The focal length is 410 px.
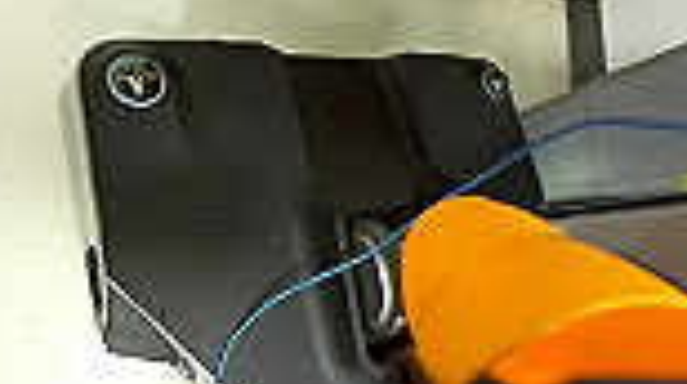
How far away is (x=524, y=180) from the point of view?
665 mm

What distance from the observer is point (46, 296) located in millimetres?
595

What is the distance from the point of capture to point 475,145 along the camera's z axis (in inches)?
24.78

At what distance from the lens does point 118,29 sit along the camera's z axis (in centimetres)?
68.7

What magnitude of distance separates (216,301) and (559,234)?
1.119 ft

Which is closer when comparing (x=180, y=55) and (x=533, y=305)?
(x=533, y=305)

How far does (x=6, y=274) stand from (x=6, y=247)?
1.48 inches

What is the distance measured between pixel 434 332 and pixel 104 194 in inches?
14.48

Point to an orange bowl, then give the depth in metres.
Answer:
(537, 305), 0.103 metres

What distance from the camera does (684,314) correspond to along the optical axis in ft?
0.342

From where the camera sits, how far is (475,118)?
2.113ft

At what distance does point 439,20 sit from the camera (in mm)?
1036

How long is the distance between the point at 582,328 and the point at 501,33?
119.2 cm

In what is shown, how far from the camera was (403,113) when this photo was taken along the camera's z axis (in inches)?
23.93

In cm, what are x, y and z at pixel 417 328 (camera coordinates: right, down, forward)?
(2.5, 4.7, 13.8)

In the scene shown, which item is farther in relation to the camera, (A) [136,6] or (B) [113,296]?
(A) [136,6]

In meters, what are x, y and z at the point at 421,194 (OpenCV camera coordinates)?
(0.113, 0.003, 0.584)

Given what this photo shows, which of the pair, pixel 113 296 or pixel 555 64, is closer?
pixel 113 296
